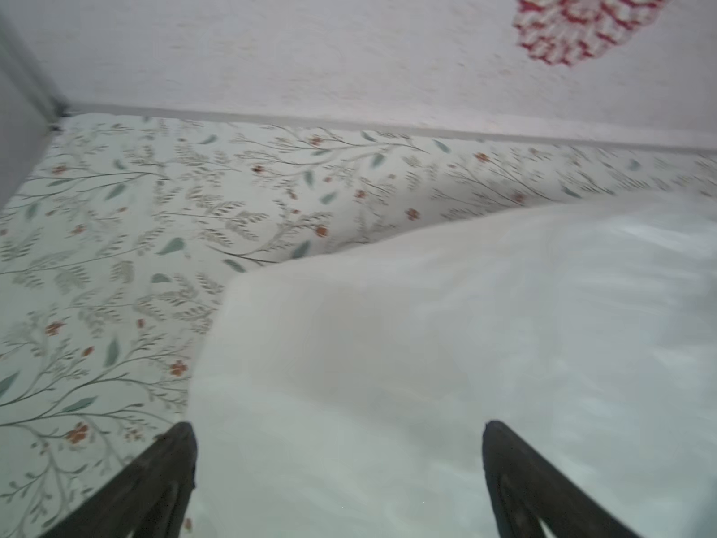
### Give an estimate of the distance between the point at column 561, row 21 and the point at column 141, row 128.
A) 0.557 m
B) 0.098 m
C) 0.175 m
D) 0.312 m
A

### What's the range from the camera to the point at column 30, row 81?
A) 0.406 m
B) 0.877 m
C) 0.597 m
A

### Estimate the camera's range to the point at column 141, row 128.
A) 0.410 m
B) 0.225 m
A

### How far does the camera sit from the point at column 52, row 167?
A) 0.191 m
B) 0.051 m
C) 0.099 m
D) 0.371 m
D

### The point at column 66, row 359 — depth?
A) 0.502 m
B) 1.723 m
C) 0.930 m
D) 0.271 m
D

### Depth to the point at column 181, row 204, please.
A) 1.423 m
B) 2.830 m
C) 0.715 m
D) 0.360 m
D

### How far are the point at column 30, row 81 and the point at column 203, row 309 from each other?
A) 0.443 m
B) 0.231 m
A

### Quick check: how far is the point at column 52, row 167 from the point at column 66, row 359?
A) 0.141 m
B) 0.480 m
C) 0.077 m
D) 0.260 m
D

